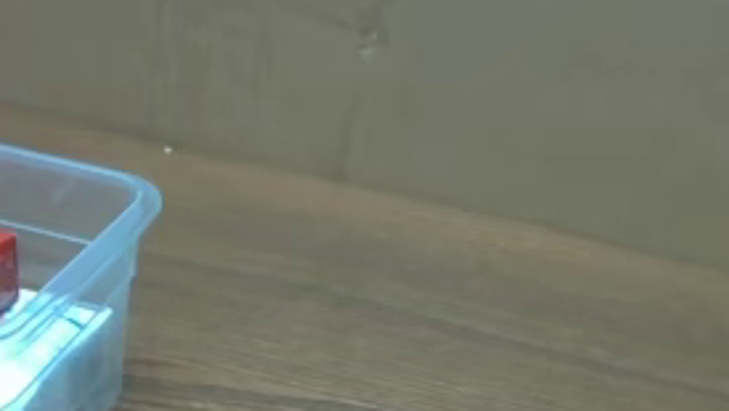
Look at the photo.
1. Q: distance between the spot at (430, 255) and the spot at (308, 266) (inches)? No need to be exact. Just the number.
3
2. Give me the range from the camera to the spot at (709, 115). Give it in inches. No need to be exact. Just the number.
23
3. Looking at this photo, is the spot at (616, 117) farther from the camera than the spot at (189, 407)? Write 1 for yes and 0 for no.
1
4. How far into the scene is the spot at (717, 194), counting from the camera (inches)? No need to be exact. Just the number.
23
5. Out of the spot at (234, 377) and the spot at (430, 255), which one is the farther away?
spot at (430, 255)
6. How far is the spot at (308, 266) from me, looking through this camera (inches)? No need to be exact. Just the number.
21
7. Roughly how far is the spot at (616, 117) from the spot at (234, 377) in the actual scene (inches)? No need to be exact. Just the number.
13
